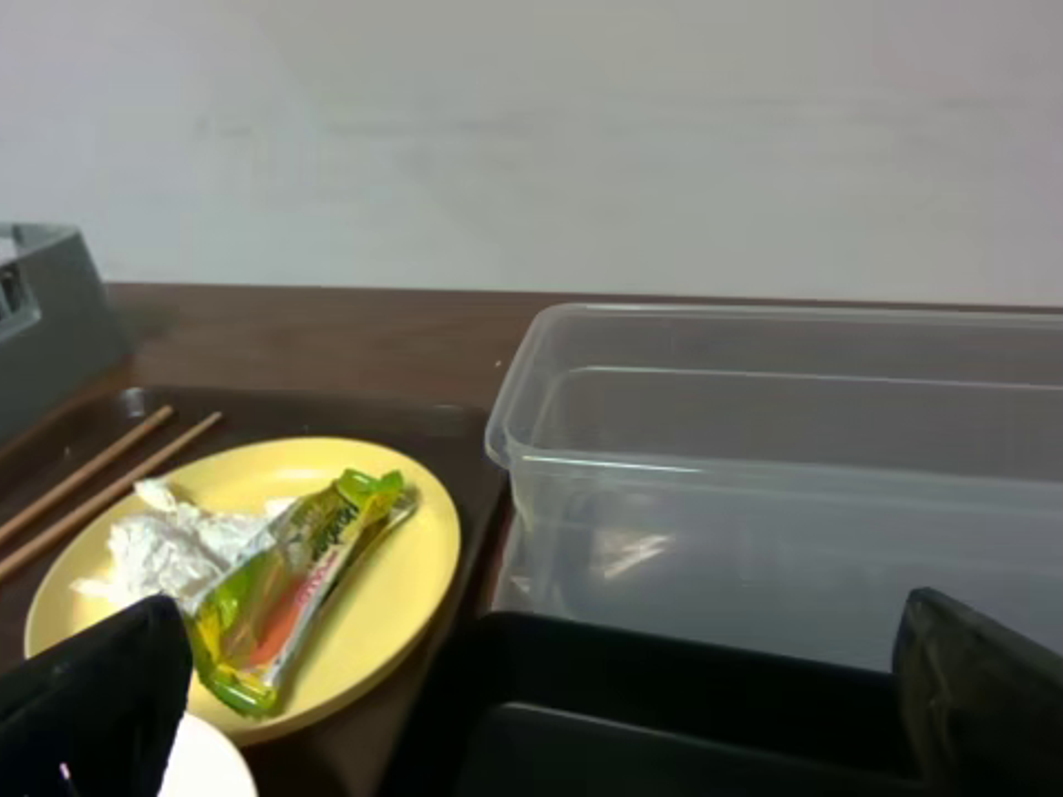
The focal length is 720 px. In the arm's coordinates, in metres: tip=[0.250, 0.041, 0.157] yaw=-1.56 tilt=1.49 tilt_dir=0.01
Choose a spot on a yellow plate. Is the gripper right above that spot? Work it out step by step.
Yellow plate: at (379, 616)
Where the gripper would land: below the picture
Error right in the picture ≈ -0.077 m
Error up in the picture ≈ 0.161 m
Picture right, in the arm's axes = (cos(yaw), sin(yaw)) = (cos(-1.56), sin(-1.56)) = (0.011, -1.000)
Picture up, in the arm's axes = (-sin(yaw), cos(yaw)) = (1.000, 0.011)
Move = error right × picture right + error up × picture up = -0.077 × (0.011, -1.000) + 0.161 × (1.000, 0.011) = (0.160, 0.079) m
Goal = tip + move = (0.250, 0.041) + (0.160, 0.079) = (0.410, 0.120) m
Length of the move = √(0.160² + 0.079²) = 0.178 m
Lined up (within 0.02 m)? 0.178 ≥ 0.02, so no
